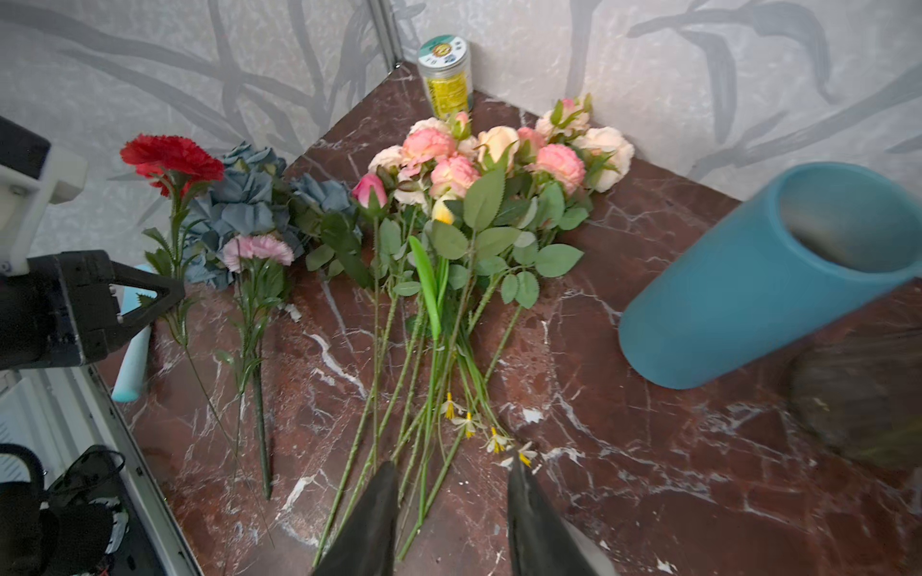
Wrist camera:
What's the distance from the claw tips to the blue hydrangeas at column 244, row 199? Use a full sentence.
The gap between the jaw tips and the blue hydrangeas at column 244, row 199 is about 0.408 m.
